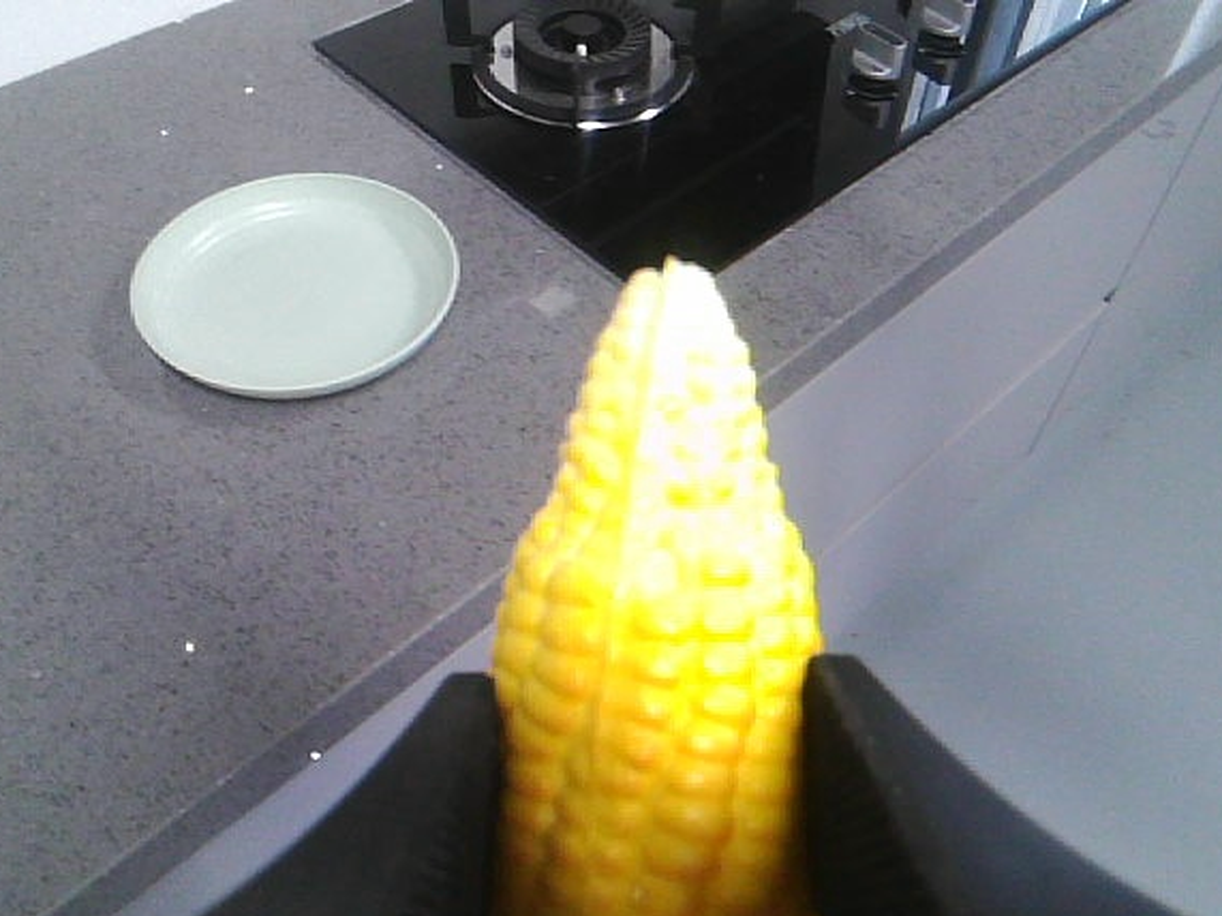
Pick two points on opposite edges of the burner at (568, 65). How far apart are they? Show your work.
True size ≈ 16.9 cm
Edges: (476, 65), (690, 65)
Apparent size = 690 - 476 = 214 px
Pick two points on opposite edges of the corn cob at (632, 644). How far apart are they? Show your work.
True size ≈ 3.6 cm
Edges: (497, 644), (820, 644)
Apparent size = 820 - 497 = 323 px
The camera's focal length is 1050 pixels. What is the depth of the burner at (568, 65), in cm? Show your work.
Depth = focal length · true size / apparent size = 1050 · 16.9 / 214 = 82.9 cm
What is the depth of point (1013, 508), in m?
1.64
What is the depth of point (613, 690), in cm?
10.3
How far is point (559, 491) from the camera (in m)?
0.12
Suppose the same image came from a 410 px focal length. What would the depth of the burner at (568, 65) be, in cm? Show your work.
Depth = focal length · true size / apparent size = 410 · 16.9 / 214 = 32.4 cm
